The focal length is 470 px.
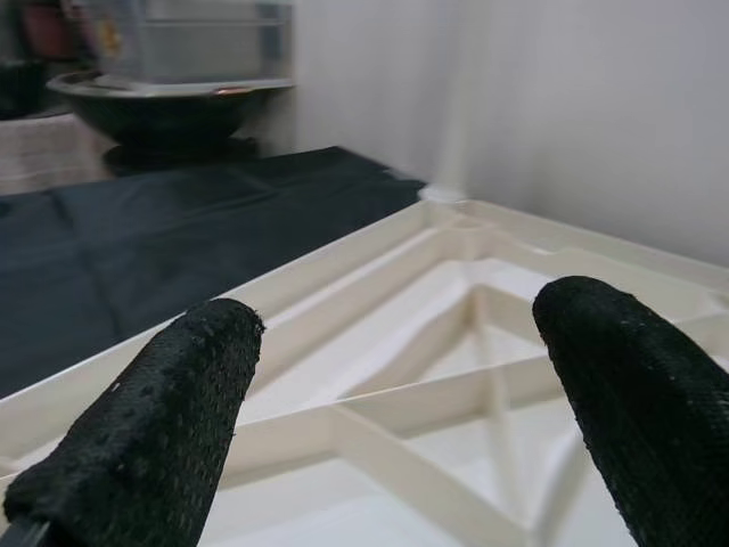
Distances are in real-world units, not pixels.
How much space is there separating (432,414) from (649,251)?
25.4cm

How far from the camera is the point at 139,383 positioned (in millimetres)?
65

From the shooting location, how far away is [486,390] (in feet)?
0.861

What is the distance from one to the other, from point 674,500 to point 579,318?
32mm

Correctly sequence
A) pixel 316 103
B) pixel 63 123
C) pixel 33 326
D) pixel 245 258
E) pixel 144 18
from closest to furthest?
pixel 33 326 < pixel 245 258 < pixel 144 18 < pixel 316 103 < pixel 63 123

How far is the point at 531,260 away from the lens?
41.9cm

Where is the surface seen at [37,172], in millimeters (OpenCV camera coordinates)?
(-655, -193, 925)

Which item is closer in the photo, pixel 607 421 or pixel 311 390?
pixel 607 421

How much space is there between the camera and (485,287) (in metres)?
0.359

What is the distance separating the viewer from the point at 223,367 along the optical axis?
8.1cm

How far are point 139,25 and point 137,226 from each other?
1.248ft

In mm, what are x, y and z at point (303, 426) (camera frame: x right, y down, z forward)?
(-31, 78, 229)

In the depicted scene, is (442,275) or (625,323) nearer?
(625,323)

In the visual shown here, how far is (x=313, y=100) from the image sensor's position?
2.637ft

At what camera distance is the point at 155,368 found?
0.224 ft

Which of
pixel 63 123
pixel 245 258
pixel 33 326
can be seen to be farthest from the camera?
pixel 63 123

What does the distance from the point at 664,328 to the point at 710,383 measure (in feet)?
0.041

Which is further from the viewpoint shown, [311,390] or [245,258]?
[245,258]

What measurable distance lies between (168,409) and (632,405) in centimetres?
6.7

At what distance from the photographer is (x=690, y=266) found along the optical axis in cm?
37.4

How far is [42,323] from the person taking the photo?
33.9 cm

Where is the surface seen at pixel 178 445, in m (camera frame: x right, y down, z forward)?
(-0.026, 0.025, 0.065)

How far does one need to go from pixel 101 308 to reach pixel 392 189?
0.359 meters
